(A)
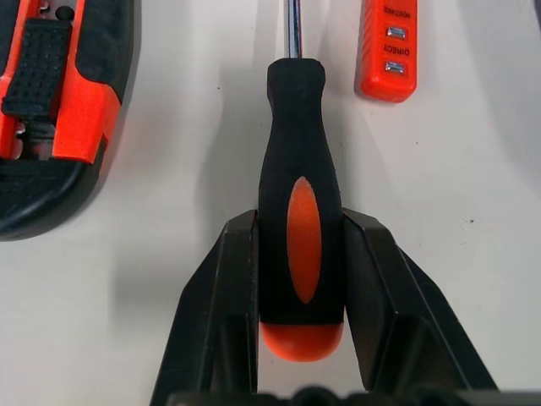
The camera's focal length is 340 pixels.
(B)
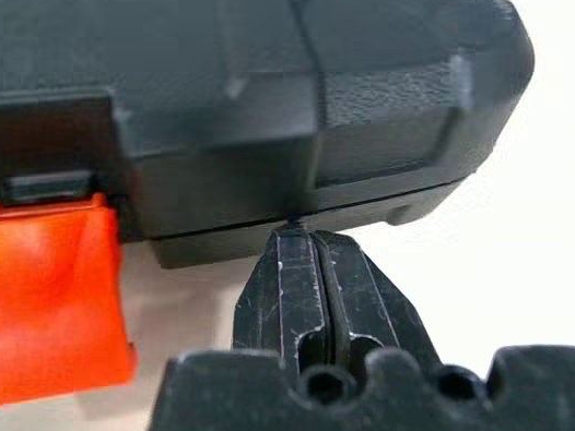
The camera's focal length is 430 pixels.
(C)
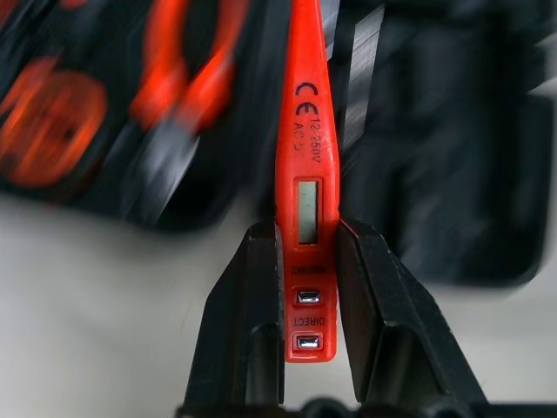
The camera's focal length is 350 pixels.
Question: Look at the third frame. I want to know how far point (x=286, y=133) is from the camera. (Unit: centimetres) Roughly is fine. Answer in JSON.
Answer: {"value_cm": 9}

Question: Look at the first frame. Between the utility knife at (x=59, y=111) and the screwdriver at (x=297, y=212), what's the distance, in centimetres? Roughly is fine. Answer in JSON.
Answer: {"value_cm": 7}

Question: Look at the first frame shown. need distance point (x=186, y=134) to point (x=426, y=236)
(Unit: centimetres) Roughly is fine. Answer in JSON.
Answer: {"value_cm": 8}

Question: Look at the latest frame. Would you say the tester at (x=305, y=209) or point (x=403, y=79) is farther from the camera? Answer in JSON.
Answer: {"value": "point (x=403, y=79)"}

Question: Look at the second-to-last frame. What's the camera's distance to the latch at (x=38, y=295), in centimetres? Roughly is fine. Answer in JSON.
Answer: {"value_cm": 8}

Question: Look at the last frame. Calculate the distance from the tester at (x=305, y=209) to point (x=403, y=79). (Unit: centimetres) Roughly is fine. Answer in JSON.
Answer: {"value_cm": 12}

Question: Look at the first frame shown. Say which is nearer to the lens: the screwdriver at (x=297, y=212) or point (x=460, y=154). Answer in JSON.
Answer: {"value": "screwdriver at (x=297, y=212)"}

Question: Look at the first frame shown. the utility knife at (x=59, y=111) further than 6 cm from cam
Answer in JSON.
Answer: {"value": true}

